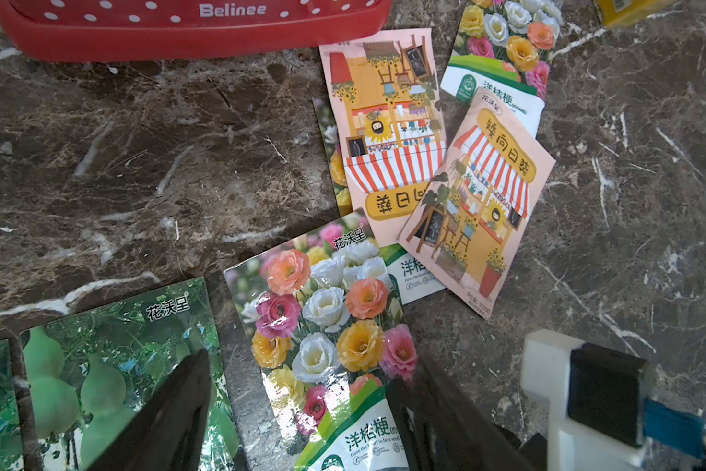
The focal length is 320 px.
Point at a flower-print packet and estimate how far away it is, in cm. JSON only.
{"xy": [315, 291], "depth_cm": 23.9}
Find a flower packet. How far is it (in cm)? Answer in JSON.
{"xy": [462, 233], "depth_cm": 28.5}
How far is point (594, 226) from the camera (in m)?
0.333
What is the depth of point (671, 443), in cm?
13.3
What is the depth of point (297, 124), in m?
0.267
